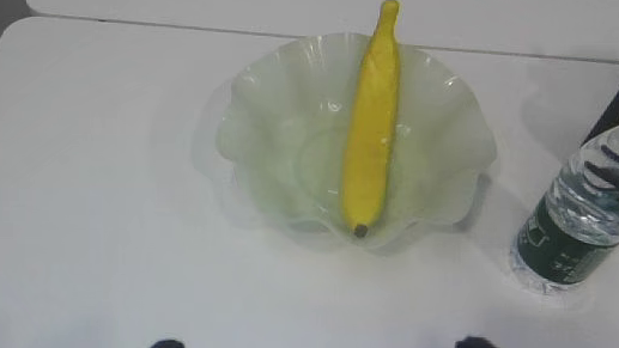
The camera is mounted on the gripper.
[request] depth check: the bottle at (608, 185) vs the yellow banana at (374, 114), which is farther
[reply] The yellow banana sits farther back.
